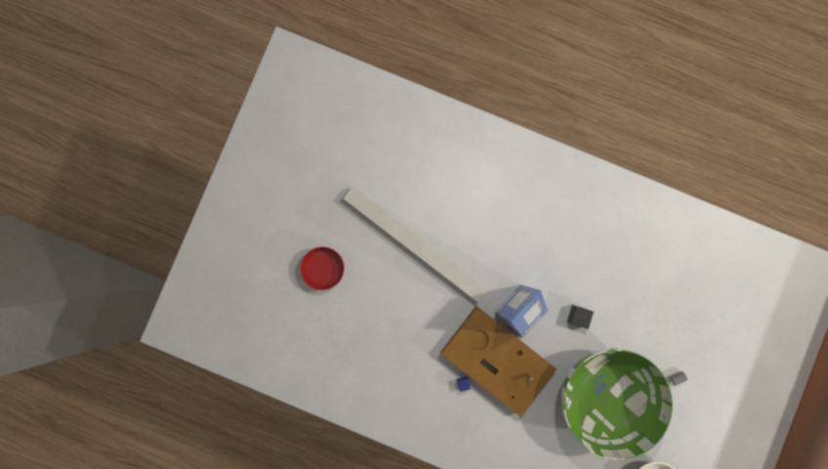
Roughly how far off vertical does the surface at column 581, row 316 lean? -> about 90 deg
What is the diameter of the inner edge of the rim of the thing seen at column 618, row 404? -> about 6 inches
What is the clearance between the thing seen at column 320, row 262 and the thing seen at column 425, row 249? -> about 3 inches
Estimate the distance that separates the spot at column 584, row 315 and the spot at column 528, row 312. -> about 5 inches
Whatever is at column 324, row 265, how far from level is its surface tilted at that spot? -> about 0 deg
